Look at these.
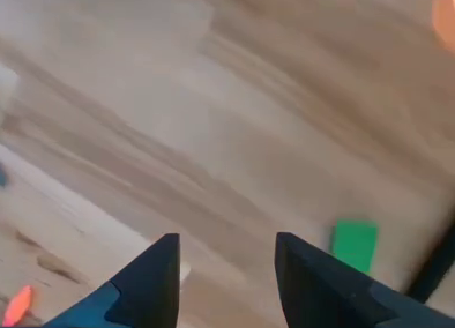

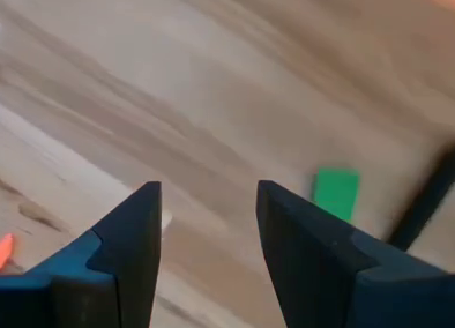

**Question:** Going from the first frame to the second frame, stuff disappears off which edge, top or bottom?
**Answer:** top

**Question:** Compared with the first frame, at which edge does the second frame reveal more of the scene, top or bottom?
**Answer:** bottom

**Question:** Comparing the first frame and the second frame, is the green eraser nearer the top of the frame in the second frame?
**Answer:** yes

